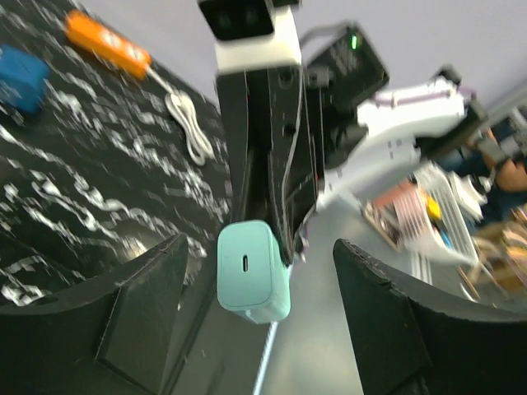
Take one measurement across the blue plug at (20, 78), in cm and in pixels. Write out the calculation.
Physical size: about 8.7 cm
Edges: (15, 108), (26, 53)
Size in pixels = sqrt((26 - 15)^2 + (108 - 53)^2) = 56 px
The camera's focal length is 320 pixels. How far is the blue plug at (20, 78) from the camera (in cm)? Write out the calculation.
Distance = focal length * physical size / size in pixels = 320 * 8.7 / 56 = 49.7 cm
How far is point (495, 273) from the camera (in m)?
2.936
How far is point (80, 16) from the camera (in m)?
0.644
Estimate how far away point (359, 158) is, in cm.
51.8
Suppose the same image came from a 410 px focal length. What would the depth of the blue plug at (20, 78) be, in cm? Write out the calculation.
Distance = focal length * physical size / size in pixels = 410 * 8.7 / 56 = 63.7 cm
